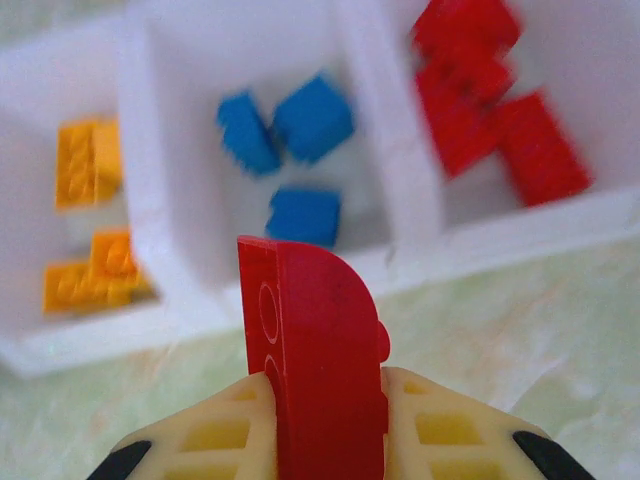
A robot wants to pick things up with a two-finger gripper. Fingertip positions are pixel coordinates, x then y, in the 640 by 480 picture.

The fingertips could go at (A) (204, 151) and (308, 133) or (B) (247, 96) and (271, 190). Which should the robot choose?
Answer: B

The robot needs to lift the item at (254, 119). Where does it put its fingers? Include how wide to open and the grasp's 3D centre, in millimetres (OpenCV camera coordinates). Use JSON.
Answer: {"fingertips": [[243, 88], [270, 201]], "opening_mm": 81, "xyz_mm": [-42, -62, 247]}

